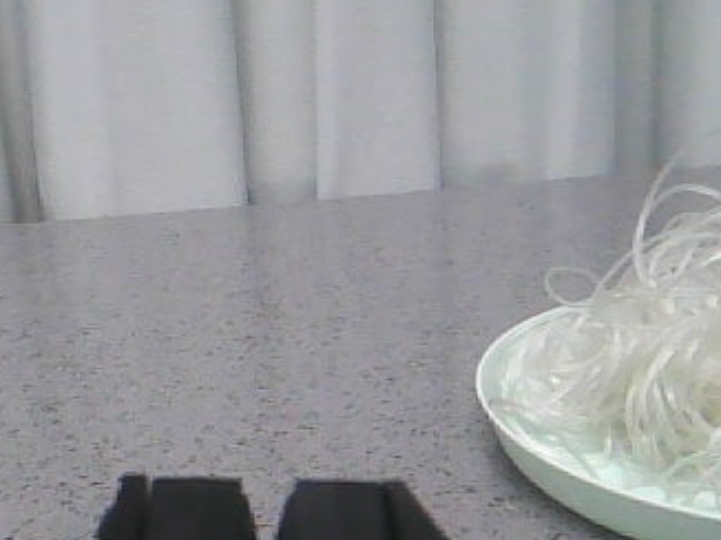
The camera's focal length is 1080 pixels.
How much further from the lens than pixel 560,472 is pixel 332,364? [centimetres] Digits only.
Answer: 13.8
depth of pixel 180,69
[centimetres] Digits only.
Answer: 69.6
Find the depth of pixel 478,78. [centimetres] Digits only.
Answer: 73.2
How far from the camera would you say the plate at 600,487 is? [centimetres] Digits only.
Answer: 29.6
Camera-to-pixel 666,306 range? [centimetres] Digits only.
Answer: 32.7
